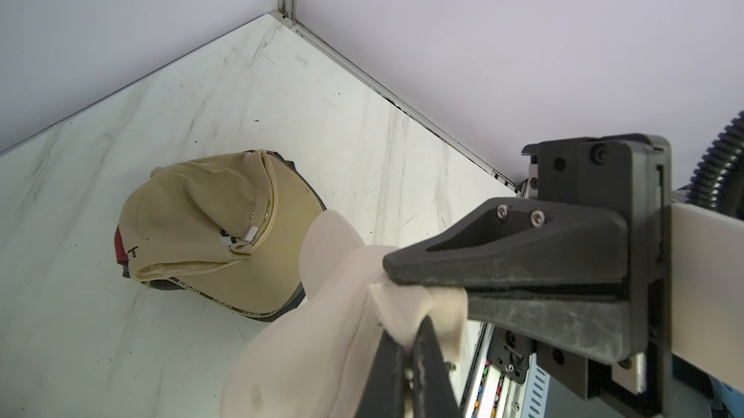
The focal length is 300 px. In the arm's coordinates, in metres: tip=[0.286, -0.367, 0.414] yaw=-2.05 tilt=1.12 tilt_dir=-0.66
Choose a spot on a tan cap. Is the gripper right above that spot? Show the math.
Tan cap: pixel (217, 219)
Going straight down, the gripper lands at: (309, 376)
Error right in the image ≈ -0.155 m
Error up in the image ≈ 0.163 m
Image right, in the arm's axes = (cos(yaw), sin(yaw)) = (cos(-2.05), sin(-2.05)) = (-0.461, -0.887)
Image up, in the arm's axes = (-sin(yaw), cos(yaw)) = (0.887, -0.461)
Move = error right × image right + error up × image up = -0.155 × (-0.461, -0.887) + 0.163 × (0.887, -0.461) = (0.216, 0.062) m
Target = tip + move = (0.286, -0.367) + (0.216, 0.062) = (0.502, -0.305) m
Length of the move = √(0.216² + 0.062²) = 0.225 m
Lined up (within 0.02 m)? 0.225 ≥ 0.02, so no
